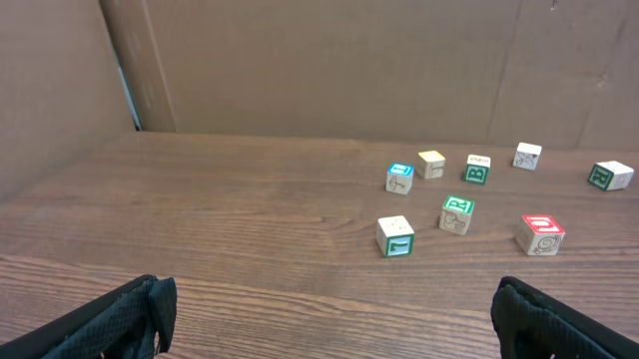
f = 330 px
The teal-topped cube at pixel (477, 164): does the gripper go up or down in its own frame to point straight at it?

Move the gripper down.

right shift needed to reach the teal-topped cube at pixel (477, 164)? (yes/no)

Yes.

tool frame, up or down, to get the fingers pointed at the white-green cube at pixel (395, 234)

You'd move down.

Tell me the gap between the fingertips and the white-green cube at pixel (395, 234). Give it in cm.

Something like 25.1 centimetres.

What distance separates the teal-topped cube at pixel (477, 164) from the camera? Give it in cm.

45.9 centimetres.

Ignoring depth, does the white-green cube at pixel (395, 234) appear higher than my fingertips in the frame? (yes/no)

Yes.

